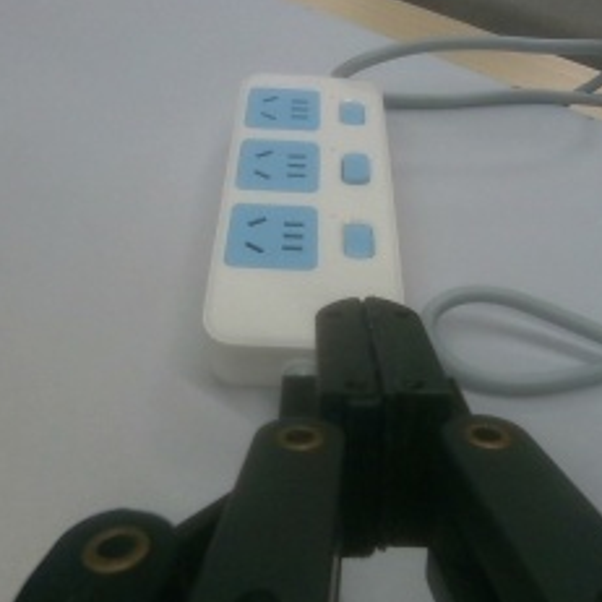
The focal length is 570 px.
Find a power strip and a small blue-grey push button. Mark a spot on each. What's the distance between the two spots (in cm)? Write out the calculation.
Power strip: pixel (306, 254), depth: about 21.2 cm
Small blue-grey push button: pixel (355, 160), depth: about 24.6 cm
Difference in the image plane: about 4.9 cm
Depth difference = 24.6 - 21.2 = 3.4 cm
Distance = sqrt(difference in the image plane^2 + depth difference^2) = sqrt(4.9^2 + 3.4^2) = 6.0 cm
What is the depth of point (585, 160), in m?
0.305
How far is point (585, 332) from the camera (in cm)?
22.1
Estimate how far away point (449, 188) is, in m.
0.284
